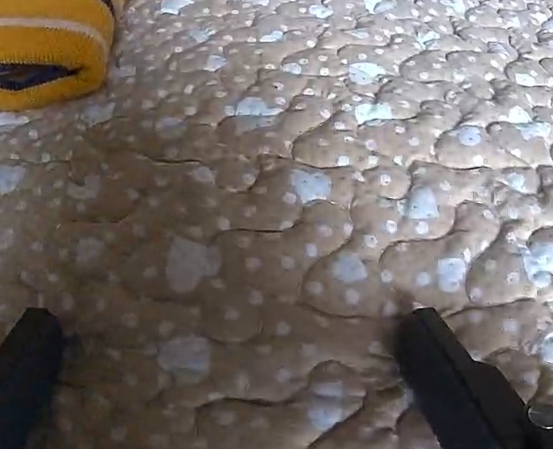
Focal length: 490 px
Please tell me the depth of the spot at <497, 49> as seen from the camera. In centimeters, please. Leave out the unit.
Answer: 19.8
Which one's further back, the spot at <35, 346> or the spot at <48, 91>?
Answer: spot at <48, 91>
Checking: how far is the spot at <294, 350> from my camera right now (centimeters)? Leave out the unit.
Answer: 11.6
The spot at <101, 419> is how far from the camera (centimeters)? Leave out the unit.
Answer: 10.2
